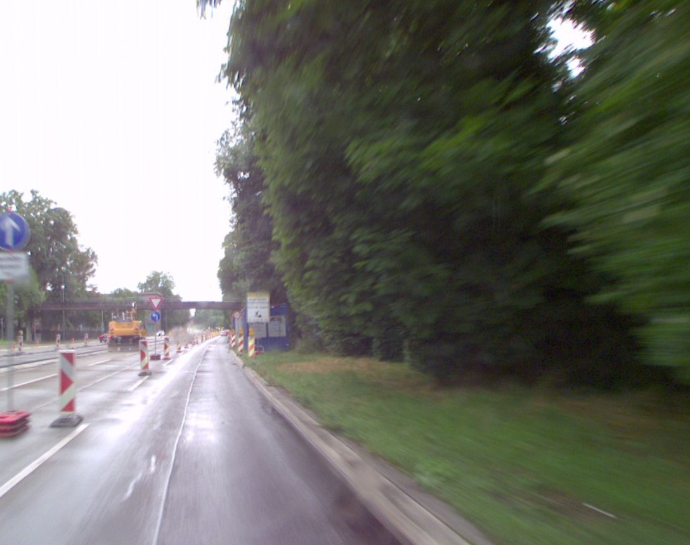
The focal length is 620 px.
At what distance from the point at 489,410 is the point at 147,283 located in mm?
27434

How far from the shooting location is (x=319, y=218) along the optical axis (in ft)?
38.7

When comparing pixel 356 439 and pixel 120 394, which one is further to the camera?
pixel 120 394

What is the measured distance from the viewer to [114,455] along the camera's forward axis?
23.1ft

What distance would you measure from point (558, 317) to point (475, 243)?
1.79m

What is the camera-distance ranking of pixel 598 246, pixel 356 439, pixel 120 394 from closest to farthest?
1. pixel 598 246
2. pixel 356 439
3. pixel 120 394

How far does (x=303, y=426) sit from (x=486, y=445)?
3.33m

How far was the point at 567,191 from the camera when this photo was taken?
6.96 metres

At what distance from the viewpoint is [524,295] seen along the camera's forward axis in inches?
417

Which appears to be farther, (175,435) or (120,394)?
(120,394)

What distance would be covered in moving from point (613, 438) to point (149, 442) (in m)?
5.59

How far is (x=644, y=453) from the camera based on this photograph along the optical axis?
22.6ft

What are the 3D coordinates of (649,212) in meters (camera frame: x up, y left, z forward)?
(0.43, -2.25, 5.62)

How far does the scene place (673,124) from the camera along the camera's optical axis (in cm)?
569

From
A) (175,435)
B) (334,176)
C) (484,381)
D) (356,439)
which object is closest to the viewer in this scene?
(356,439)

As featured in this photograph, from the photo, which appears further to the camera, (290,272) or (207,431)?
(290,272)

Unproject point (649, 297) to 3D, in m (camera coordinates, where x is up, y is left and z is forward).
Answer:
(-0.22, -2.28, 5.63)

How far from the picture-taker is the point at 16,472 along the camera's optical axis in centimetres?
600

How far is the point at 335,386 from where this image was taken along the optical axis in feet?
42.6

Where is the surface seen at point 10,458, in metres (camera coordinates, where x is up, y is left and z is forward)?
(-2.18, 3.97, 6.50)

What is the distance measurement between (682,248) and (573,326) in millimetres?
8719

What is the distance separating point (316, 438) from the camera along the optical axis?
8315 mm

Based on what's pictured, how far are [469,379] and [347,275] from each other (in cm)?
277
